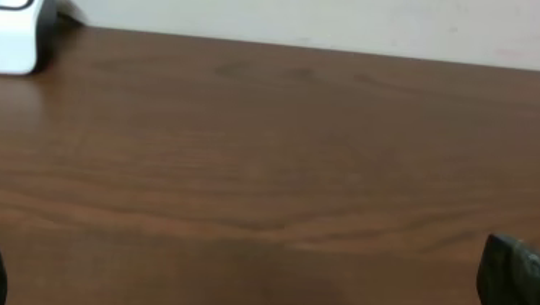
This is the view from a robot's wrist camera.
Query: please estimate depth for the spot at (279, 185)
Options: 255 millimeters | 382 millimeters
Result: 382 millimeters
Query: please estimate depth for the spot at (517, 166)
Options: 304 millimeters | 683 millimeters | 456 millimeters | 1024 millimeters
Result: 456 millimeters
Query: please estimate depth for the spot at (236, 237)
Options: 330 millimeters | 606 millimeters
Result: 330 millimeters
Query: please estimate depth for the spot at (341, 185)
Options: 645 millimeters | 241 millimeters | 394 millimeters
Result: 394 millimeters
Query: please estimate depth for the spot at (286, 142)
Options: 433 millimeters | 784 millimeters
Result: 433 millimeters
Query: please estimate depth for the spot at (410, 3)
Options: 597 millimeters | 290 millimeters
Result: 597 millimeters
